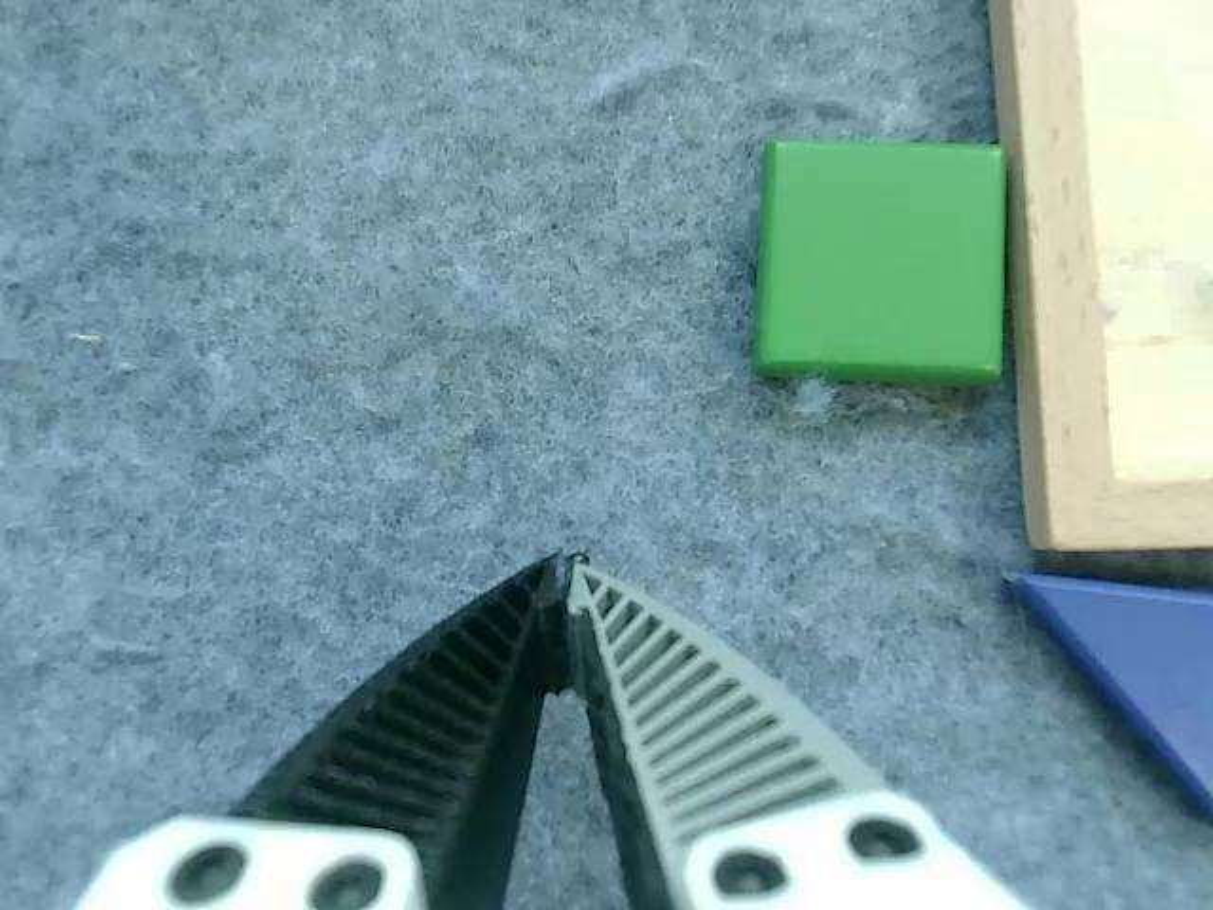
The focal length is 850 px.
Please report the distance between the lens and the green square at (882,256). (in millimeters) About 124 millimeters.
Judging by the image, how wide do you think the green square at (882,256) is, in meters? Best guess: 0.034 meters.
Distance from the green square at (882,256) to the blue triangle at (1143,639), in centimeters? The distance is about 6.4 centimeters.
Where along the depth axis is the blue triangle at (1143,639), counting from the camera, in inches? The depth is 4.6 inches.
